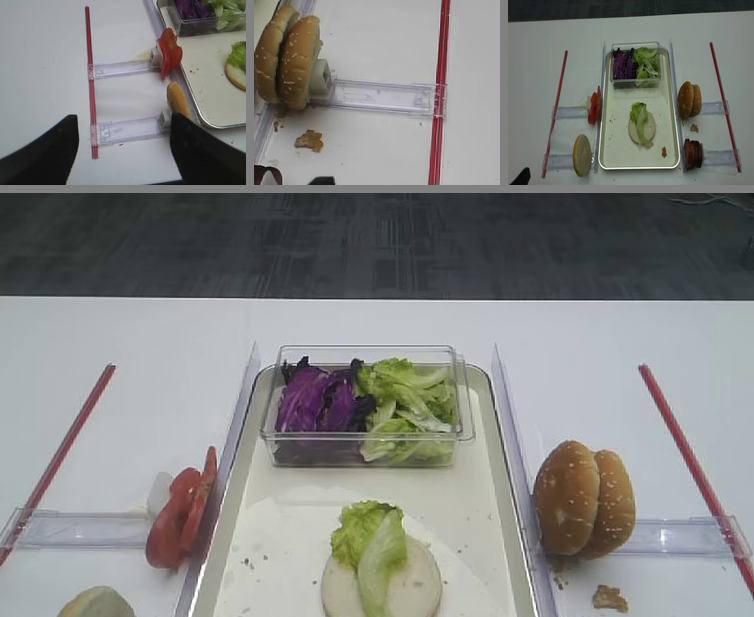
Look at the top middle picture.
(1) Width of the brown crumb at column 309, row 139 greater than 2 inches? True or false?
Solution: False
